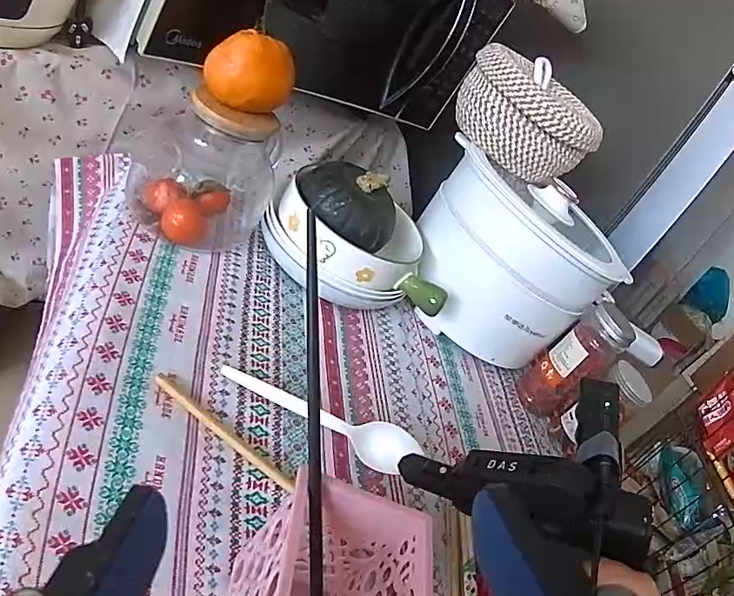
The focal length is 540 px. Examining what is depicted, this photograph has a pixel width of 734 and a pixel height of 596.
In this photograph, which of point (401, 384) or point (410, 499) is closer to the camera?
point (410, 499)

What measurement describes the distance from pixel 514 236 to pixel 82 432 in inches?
16.32

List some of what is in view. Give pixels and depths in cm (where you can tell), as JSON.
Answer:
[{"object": "white cooker", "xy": [507, 279], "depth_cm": 53.0}, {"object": "white plastic spoon", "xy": [383, 445], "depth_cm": 38.3}, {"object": "pink lattice holder", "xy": [333, 593]}, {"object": "glass jar", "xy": [211, 183]}]

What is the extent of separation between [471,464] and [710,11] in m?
0.777

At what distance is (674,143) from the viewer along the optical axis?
68.0 centimetres

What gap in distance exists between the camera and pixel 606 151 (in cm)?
75.7

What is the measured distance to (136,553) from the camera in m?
0.084

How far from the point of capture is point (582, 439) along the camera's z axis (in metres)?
0.299

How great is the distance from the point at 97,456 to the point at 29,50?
41.9cm

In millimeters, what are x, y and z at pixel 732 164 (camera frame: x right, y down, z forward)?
(569, -222, 672)

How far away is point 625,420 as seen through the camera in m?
0.531

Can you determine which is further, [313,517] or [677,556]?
[677,556]

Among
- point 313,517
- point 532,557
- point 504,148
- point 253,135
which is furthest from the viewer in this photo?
point 504,148

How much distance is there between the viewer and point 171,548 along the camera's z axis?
26.5cm

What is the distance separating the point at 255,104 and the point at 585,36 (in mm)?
627

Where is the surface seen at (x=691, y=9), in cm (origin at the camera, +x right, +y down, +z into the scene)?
(50.7, -45.7, 62.6)

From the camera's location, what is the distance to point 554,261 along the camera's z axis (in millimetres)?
507

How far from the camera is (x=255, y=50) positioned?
40.0 centimetres
